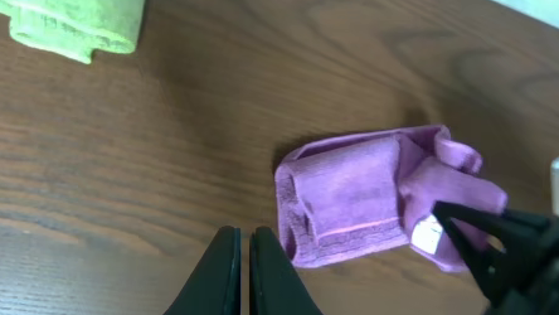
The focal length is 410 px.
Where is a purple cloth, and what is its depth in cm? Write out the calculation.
Location: (363, 183)
Edges: (279, 213), (482, 163)
Size in the image = √((482 - 279)² + (213 - 163)²) = 209 px
Actual size ≈ 18.2 cm
Distance = focal length · actual size / size in the image = 410 · 18.2 / 209 = 35.7 cm
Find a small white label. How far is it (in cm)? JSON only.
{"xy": [428, 232], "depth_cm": 36.4}
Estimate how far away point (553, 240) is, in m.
0.283
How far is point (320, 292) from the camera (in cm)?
37.4
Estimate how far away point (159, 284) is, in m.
0.328
